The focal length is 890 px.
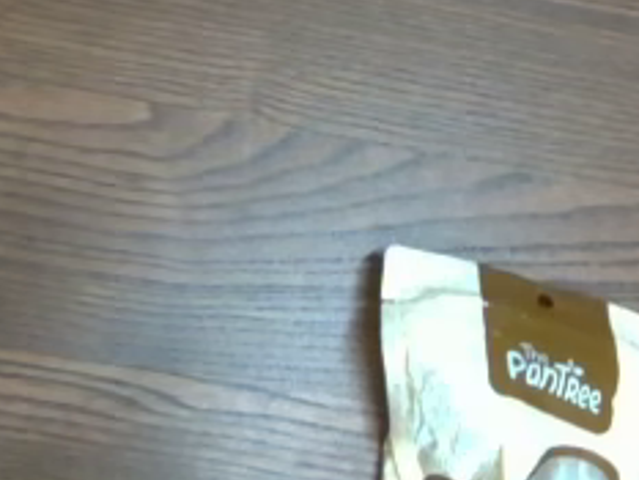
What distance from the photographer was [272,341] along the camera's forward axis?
1.327 feet

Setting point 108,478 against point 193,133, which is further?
point 193,133

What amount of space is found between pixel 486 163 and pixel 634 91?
0.09 metres

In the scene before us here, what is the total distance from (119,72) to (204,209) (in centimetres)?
7.6

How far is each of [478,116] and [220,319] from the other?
160 millimetres

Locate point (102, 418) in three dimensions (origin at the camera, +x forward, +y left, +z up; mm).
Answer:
(383, 95, -78)

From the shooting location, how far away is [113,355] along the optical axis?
0.39 meters

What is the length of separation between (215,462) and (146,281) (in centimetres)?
8.5

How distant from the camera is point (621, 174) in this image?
45.5 cm

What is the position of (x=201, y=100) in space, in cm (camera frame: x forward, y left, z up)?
(41.3, 5.6, 6.6)

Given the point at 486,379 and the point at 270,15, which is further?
the point at 270,15

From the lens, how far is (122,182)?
399mm

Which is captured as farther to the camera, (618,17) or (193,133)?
(618,17)

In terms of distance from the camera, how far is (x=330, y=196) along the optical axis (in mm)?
420

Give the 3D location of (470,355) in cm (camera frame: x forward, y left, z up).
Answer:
(38.2, -6.1, -4.7)

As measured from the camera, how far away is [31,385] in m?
0.38

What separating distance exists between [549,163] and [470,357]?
4.67 inches

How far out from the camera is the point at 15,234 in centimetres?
38.5

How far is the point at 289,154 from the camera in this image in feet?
1.37

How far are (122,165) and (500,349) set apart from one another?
0.602 feet

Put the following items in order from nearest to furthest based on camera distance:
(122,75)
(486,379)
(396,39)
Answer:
(486,379) → (122,75) → (396,39)

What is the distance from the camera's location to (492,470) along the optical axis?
37.5cm

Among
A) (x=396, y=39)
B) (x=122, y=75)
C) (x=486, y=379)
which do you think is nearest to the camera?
(x=486, y=379)
